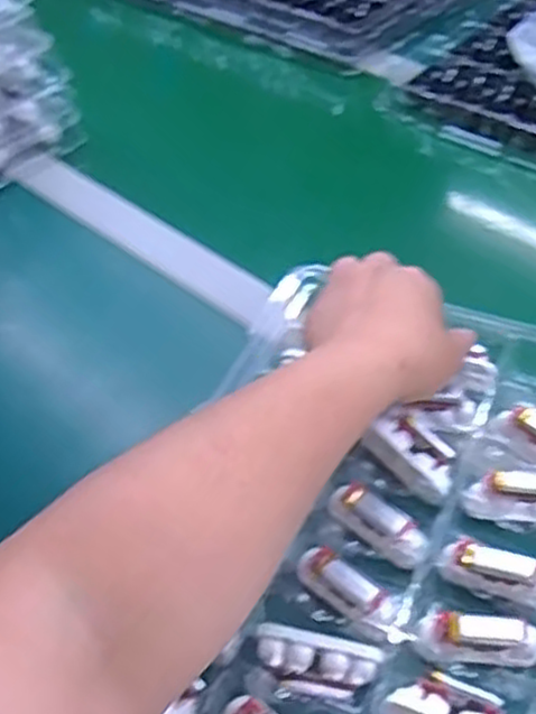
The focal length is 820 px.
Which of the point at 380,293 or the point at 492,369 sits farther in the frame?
the point at 492,369

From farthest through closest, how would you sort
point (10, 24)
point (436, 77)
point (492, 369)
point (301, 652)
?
point (436, 77), point (10, 24), point (492, 369), point (301, 652)

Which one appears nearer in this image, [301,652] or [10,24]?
[301,652]

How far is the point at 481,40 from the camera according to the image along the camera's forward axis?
79.9 cm

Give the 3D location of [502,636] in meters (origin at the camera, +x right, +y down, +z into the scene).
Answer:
(0.112, 0.134, 0.388)

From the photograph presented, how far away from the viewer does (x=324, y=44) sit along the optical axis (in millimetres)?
809

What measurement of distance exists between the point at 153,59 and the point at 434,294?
76.3 cm

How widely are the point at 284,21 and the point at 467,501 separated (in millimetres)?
591

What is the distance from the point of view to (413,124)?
0.748 metres

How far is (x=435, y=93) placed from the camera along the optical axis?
2.435 ft

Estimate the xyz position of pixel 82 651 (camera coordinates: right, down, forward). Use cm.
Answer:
(-5.9, 9.5, 26.9)

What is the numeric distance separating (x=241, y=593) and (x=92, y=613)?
0.237 ft

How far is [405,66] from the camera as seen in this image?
2.519 feet

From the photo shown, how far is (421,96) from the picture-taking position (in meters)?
0.733

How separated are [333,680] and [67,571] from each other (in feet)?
0.576

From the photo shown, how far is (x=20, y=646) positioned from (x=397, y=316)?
0.256 metres

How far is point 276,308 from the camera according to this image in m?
0.546

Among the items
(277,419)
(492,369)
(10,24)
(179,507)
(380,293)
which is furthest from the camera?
(10,24)

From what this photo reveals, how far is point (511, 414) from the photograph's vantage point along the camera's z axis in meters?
0.487

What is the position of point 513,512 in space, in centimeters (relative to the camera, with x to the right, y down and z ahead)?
(13.7, 8.7, 45.2)

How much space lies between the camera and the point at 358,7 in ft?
2.697

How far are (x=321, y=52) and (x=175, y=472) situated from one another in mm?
608

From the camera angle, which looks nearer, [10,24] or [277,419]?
[277,419]
